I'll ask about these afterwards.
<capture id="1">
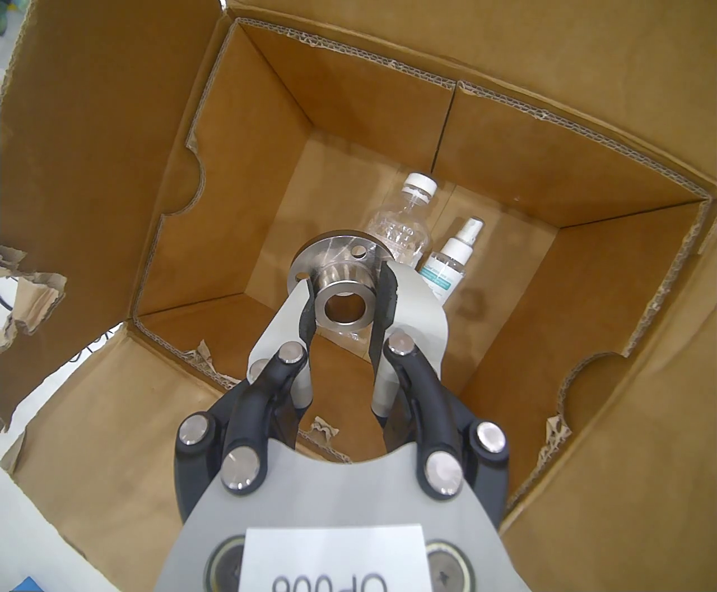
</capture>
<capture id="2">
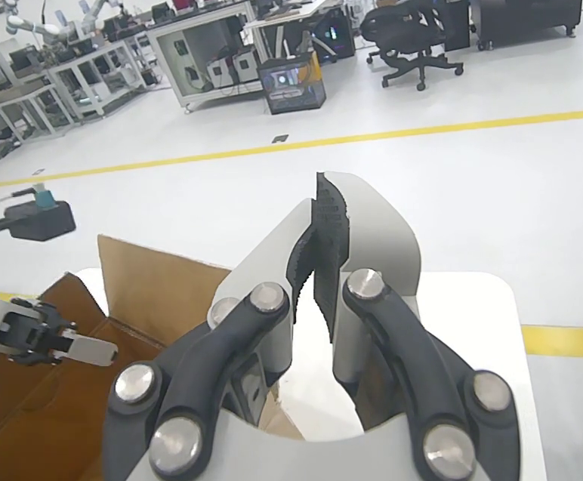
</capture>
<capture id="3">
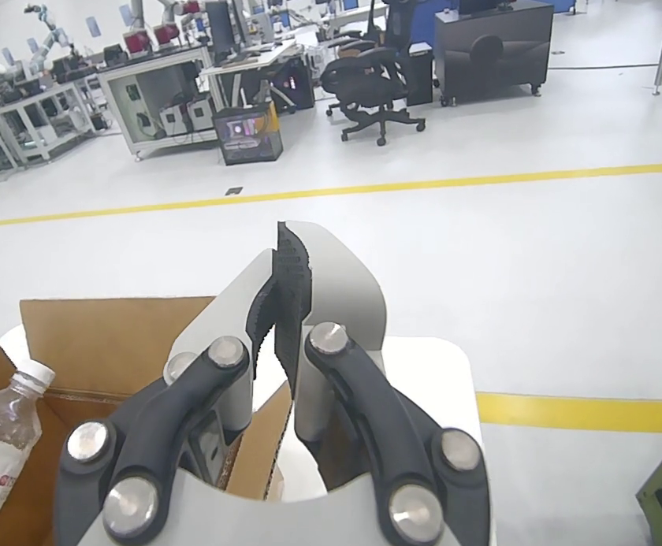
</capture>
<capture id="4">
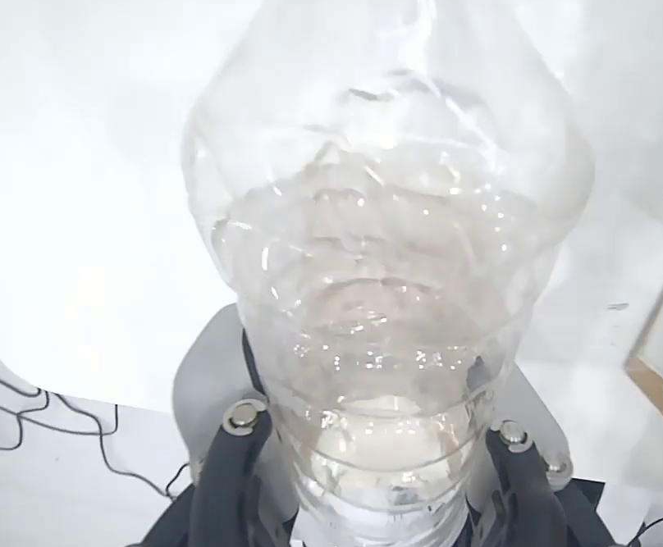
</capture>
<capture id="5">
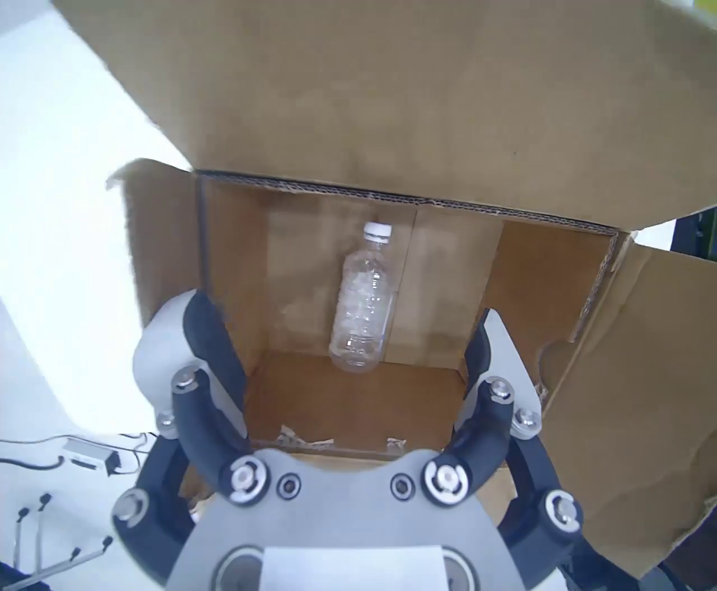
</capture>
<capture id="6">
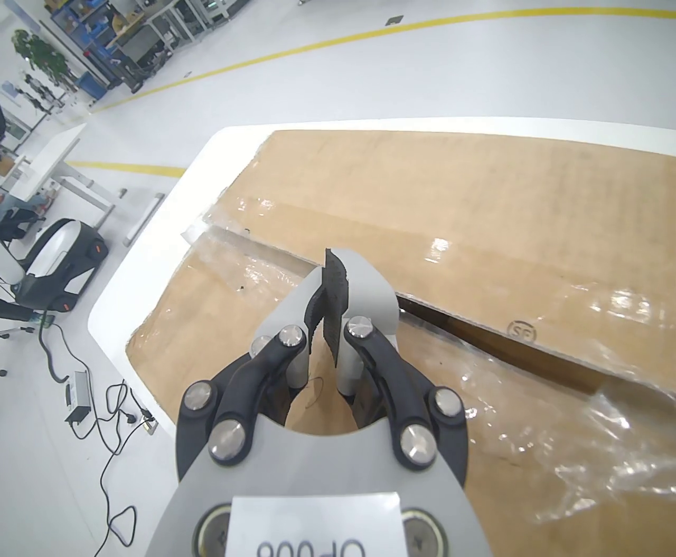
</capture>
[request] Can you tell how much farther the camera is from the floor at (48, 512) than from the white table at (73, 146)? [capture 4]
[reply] 104.2 centimeters
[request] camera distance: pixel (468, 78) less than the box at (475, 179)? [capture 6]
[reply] no
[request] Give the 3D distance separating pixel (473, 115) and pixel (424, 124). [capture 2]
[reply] 30.3 centimeters
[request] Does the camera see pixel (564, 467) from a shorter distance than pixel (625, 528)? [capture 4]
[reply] yes
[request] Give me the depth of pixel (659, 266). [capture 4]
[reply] 21.2 centimeters
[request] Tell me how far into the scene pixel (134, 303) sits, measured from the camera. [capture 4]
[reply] 27.3 centimeters
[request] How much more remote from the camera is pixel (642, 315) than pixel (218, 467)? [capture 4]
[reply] 14.1 centimeters
